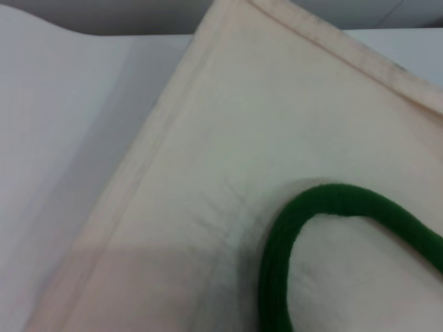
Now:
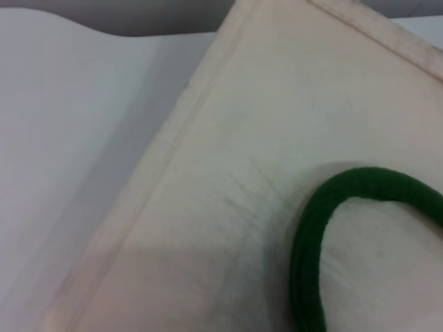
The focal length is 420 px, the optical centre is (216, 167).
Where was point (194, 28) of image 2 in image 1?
[168, 32]
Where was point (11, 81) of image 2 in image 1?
out of view
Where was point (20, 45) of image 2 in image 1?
out of view
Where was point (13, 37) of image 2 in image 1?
out of view
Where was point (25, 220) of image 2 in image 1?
out of view
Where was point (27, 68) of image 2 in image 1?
out of view
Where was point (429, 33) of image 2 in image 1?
[397, 48]
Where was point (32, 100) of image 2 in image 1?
out of view
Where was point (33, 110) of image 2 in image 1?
out of view
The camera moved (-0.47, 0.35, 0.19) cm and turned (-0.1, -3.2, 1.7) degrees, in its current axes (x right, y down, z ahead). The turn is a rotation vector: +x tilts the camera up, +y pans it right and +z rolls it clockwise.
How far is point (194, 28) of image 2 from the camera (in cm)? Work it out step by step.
Match in image 1: (168, 32)
Lens distortion: small
Without the rotation = (168, 32) rotated by (0.1, 3.2, -1.7) degrees = (188, 33)
Shift in x = 188 - 194 = -6 px, too small to triangulate
Estimated depth: about 29.9 cm
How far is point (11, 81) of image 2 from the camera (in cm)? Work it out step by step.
Match in image 1: out of view, so can't triangulate
Estimated depth: about 23.1 cm
